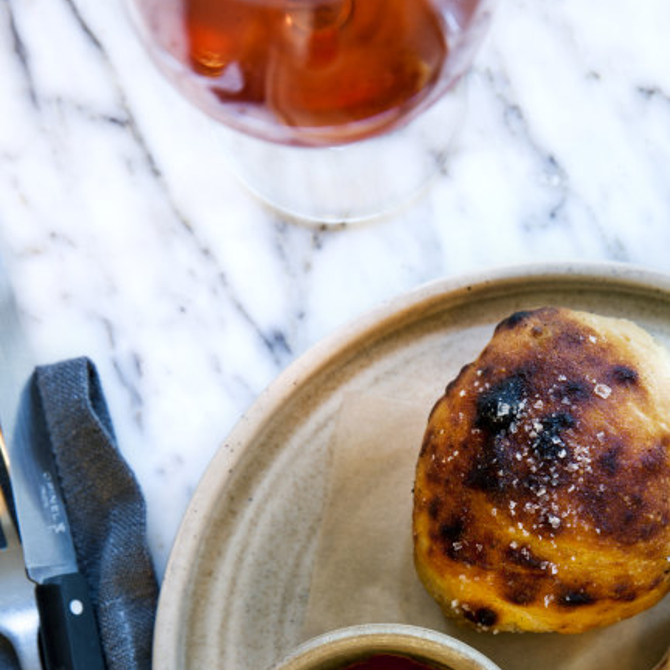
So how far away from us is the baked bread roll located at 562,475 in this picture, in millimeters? 460mm.
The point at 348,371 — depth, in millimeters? 512mm.
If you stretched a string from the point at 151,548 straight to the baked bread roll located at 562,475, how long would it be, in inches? 5.3in.
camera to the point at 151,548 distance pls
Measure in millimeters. 526mm.
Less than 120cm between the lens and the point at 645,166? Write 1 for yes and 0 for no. 1
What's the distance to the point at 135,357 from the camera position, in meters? 0.534m.
